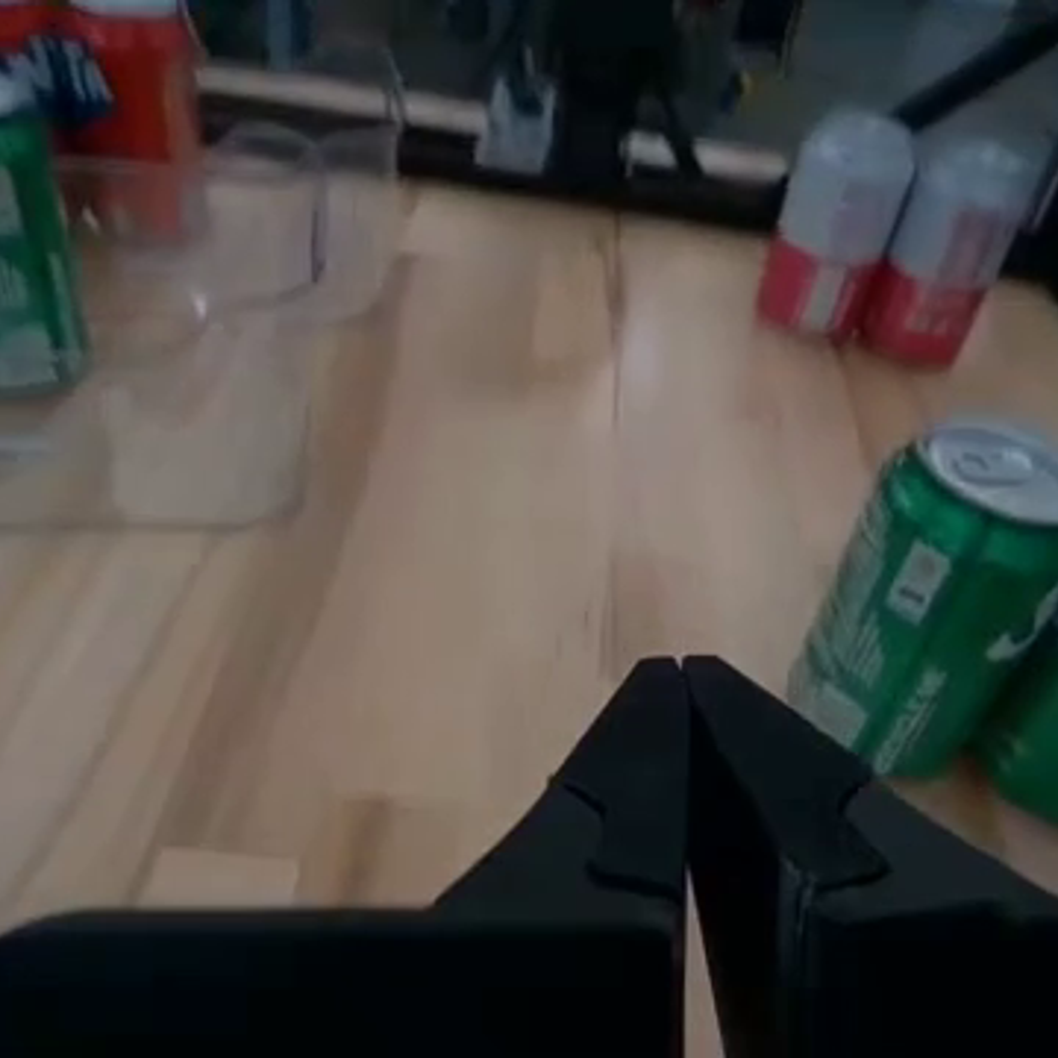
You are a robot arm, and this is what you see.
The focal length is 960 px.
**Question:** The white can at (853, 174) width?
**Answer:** Approx. 61 millimeters.

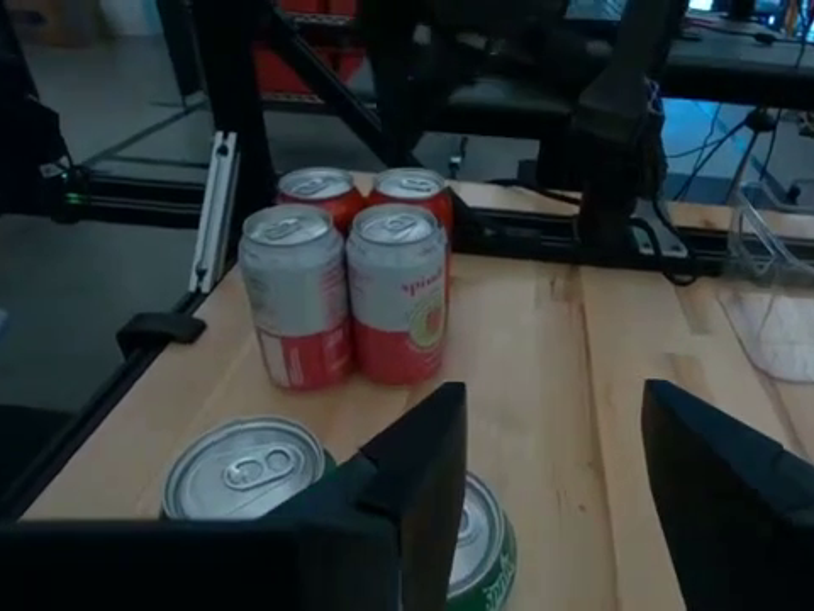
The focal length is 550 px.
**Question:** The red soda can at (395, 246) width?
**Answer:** Approx. 65 millimeters.

